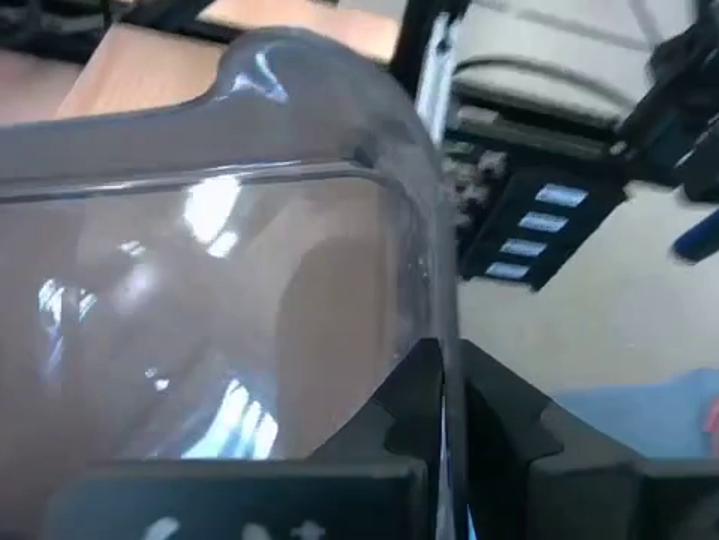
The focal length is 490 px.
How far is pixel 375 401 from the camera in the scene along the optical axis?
7.4 centimetres

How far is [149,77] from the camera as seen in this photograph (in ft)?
1.118

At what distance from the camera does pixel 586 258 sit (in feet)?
5.294

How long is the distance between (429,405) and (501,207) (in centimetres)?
44.3

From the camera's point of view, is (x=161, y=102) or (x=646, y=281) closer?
(x=161, y=102)

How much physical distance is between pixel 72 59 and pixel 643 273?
1746 millimetres

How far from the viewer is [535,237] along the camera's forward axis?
1.696 feet

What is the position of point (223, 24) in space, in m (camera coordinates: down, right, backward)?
(-0.188, -0.103, -0.381)

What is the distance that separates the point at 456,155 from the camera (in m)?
0.464

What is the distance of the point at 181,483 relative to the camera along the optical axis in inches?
1.41

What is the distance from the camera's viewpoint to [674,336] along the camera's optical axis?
149.5cm

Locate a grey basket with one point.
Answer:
(187, 285)

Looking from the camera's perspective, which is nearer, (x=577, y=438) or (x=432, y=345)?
(x=577, y=438)

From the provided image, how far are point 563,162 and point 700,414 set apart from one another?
319 millimetres

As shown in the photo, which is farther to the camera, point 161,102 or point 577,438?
point 161,102

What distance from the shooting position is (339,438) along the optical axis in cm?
6.3

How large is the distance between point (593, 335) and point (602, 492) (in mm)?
1576

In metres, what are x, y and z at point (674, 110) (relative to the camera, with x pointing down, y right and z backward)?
(-0.140, 0.276, -0.400)
